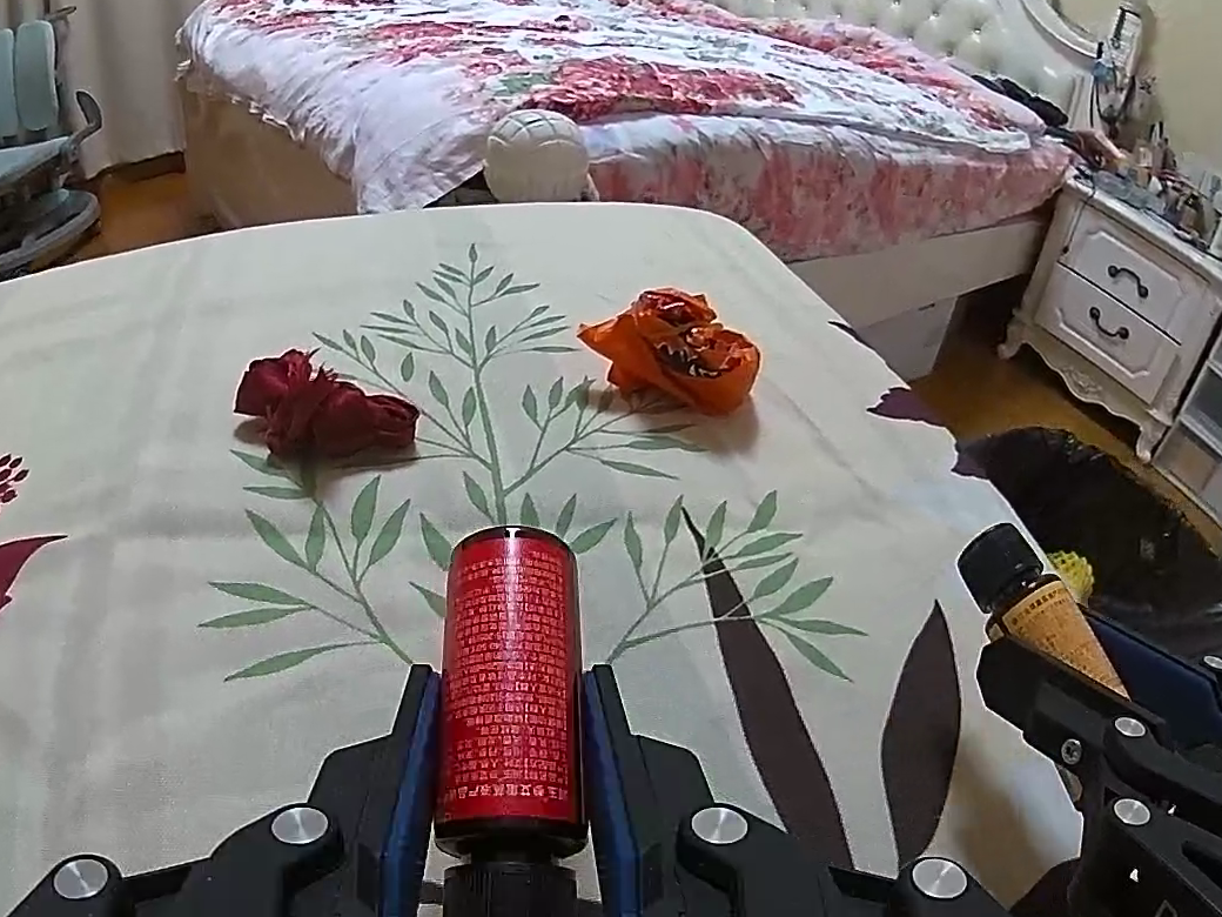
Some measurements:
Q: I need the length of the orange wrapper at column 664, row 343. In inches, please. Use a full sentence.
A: In the real world, the longest dimension of the orange wrapper at column 664, row 343 is about 2.5 in.
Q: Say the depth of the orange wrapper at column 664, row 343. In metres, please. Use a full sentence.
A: The orange wrapper at column 664, row 343 sits 0.246 m from the camera.
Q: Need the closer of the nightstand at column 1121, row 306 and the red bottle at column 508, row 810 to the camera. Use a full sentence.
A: Measured from the camera, the closer of the nightstand at column 1121, row 306 and the red bottle at column 508, row 810 is the red bottle.
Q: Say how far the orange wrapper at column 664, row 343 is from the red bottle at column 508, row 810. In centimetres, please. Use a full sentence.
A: Going straight from the orange wrapper at column 664, row 343 to the red bottle at column 508, row 810 covers 19.1 cm.
